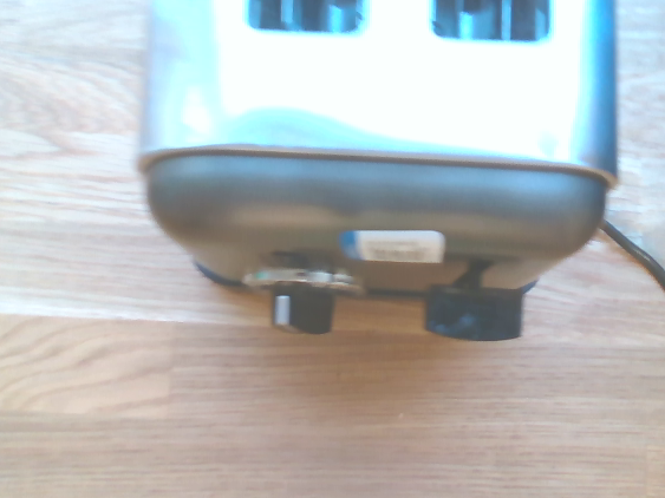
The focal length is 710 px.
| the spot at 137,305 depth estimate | 38.8 cm |
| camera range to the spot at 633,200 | 38.8 cm |
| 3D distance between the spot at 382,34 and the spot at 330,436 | 22.8 cm |
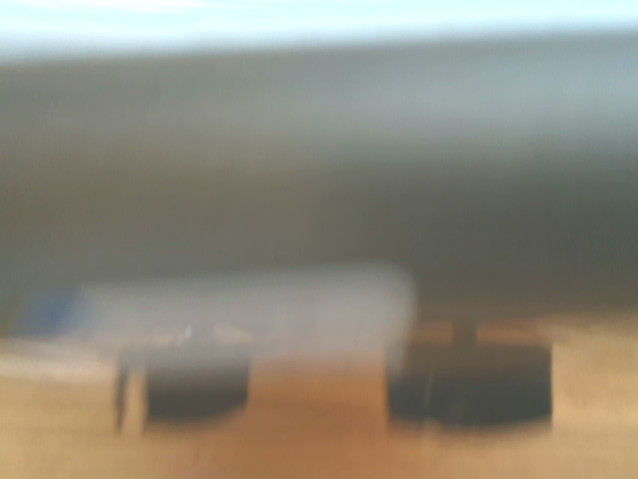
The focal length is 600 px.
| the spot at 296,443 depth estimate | 20.9 cm |
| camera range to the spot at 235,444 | 21.1 cm |
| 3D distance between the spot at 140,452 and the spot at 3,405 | 5.3 cm |
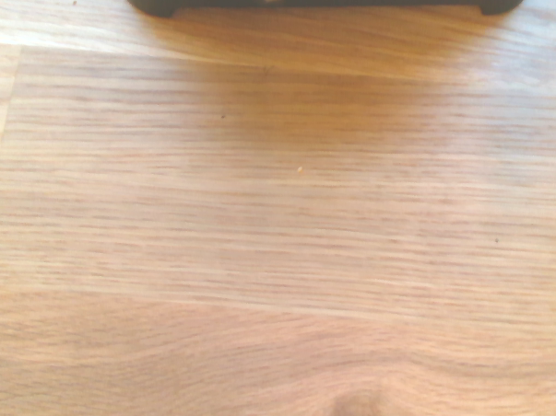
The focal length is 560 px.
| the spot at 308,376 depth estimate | 20.9 cm |
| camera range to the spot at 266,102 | 22.9 cm |
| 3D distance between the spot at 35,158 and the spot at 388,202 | 14.2 cm |
